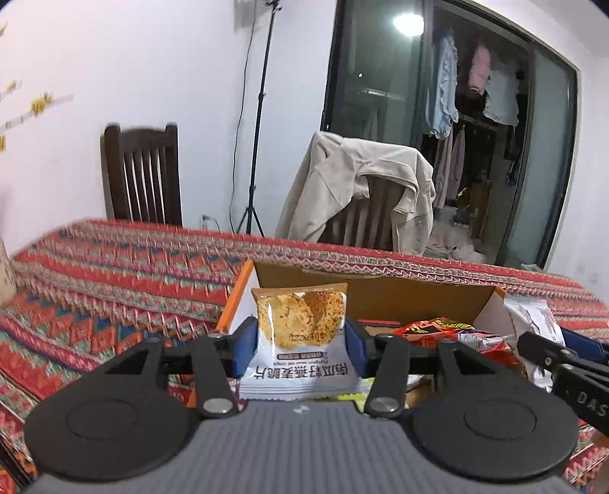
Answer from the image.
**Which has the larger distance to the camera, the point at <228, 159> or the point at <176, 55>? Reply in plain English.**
The more distant is the point at <228, 159>.

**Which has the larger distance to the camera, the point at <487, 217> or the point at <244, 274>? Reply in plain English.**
The more distant is the point at <487, 217>.

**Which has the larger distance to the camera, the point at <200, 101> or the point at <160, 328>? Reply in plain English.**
The more distant is the point at <200, 101>.

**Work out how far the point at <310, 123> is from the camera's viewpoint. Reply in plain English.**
1647 mm or so.

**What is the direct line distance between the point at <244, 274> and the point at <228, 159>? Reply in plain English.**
It's about 1429 mm.

